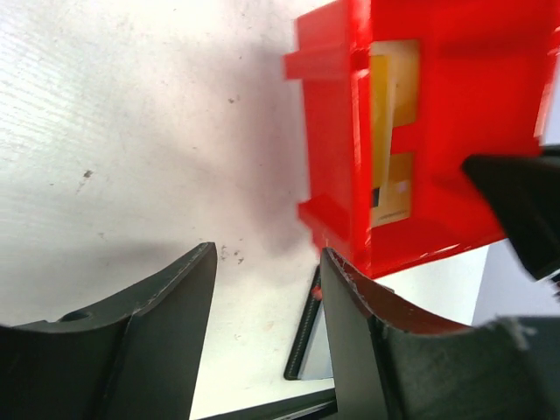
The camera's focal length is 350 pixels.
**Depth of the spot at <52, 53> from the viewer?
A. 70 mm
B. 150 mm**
B.

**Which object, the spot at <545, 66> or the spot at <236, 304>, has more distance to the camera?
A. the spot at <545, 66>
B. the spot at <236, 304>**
B.

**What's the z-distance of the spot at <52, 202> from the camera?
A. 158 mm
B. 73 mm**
A.

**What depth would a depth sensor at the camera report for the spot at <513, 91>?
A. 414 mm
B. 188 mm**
B.

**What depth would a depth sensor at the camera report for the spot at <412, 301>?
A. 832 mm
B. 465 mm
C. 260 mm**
B.

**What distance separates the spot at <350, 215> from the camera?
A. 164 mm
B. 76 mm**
A.

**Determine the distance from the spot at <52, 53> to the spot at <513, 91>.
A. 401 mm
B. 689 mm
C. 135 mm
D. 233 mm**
D.

